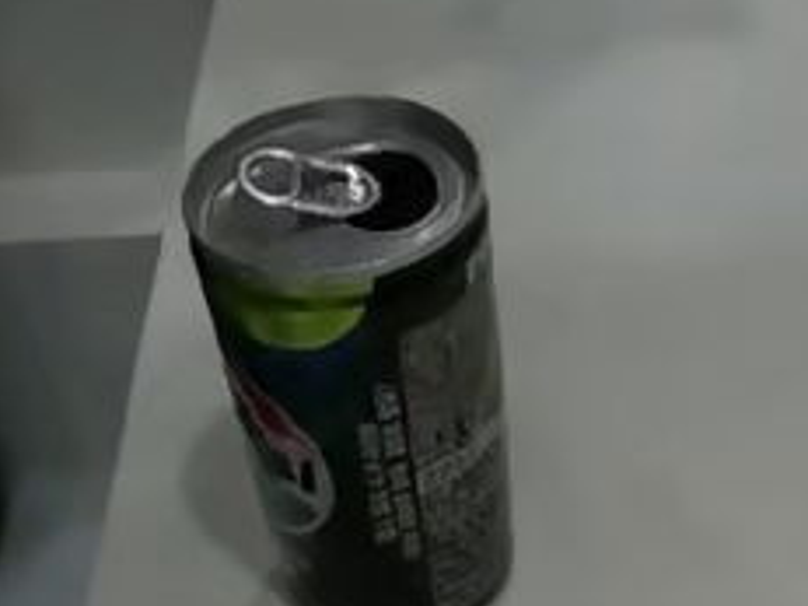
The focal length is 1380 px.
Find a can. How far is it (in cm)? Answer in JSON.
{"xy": [355, 306], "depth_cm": 22.1}
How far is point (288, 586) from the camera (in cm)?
29.1
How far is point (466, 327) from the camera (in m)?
0.24
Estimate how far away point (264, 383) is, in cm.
23.6
